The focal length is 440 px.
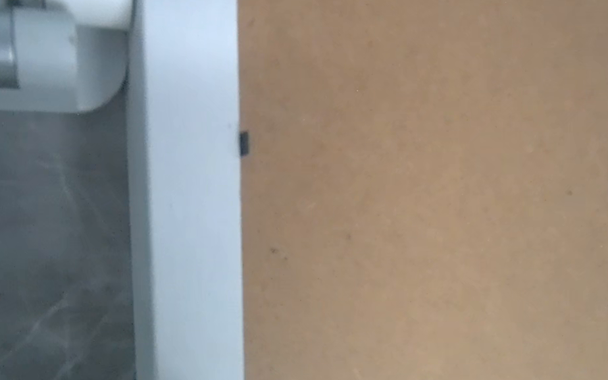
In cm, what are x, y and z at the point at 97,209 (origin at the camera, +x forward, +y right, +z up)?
(9.3, -4.7, -0.4)

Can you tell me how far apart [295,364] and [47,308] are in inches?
2.35

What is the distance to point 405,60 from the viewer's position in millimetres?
121

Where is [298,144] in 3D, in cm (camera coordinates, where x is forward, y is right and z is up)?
(10.7, -0.3, 0.9)

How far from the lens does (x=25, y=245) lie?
85 mm

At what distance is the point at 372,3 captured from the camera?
0.117 meters

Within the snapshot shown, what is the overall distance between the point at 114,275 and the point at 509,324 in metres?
0.109

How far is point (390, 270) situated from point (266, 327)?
0.035 meters

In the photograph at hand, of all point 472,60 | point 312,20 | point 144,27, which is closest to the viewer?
point 144,27

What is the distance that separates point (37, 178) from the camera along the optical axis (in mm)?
87

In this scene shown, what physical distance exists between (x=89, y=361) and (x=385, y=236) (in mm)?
78

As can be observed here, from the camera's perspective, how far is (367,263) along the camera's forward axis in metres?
0.115

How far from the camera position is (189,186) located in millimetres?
77

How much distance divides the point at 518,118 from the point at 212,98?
0.298 ft

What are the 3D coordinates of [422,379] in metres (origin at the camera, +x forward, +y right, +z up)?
(0.122, 0.030, -0.048)

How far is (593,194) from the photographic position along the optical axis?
5.86 inches

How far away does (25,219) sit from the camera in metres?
0.085

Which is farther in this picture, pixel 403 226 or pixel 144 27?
pixel 403 226

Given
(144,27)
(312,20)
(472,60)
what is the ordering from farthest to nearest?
(472,60)
(312,20)
(144,27)

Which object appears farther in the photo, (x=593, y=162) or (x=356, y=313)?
(x=593, y=162)

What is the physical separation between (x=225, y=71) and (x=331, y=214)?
0.044 m

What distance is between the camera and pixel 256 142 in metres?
0.103

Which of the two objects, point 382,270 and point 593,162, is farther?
point 593,162
